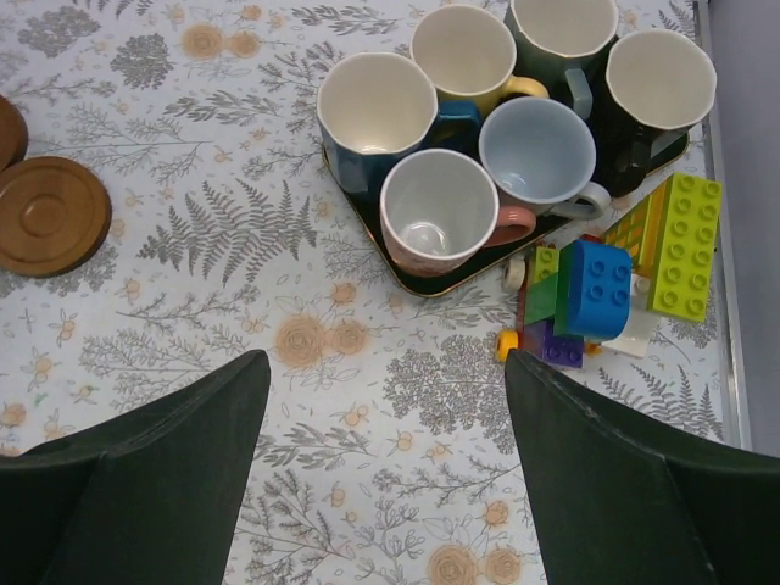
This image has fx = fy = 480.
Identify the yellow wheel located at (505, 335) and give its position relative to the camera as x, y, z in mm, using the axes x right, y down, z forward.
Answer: (94, 31, 392)
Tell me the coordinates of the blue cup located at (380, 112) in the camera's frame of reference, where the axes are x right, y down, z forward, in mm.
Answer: (-7, -128, 331)
